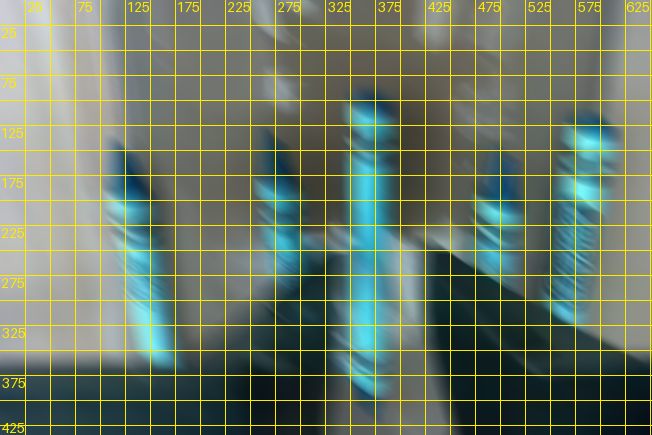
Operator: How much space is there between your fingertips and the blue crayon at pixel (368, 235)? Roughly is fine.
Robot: 9 mm.
